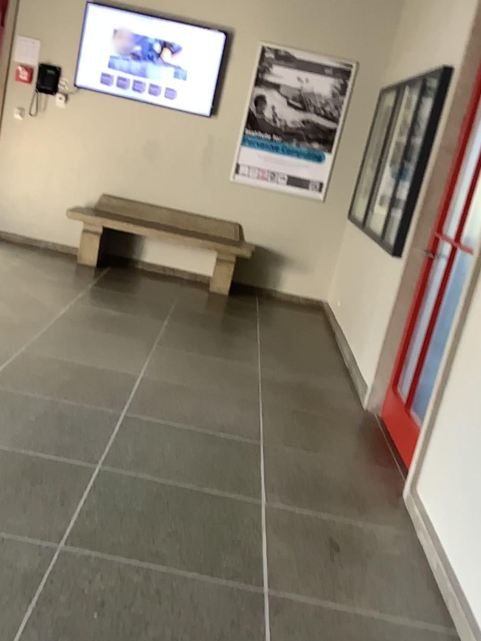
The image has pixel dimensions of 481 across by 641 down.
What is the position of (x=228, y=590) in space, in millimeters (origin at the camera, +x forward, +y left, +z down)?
(2711, 39, 871)

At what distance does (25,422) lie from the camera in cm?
370

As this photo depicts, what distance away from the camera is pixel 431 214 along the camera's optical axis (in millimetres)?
4714

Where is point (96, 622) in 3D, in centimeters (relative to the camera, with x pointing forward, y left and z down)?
(237, 41, 86)

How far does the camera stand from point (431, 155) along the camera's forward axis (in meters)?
4.98

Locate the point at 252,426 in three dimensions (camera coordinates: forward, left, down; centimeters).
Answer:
(434, -6, 54)

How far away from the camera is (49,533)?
2.79 meters

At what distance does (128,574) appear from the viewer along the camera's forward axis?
8.74 ft

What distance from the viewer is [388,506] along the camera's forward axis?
12.1 feet

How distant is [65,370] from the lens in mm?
4514

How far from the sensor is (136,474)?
135 inches

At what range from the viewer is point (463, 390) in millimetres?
3365

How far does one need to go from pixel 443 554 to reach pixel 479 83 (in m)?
2.41
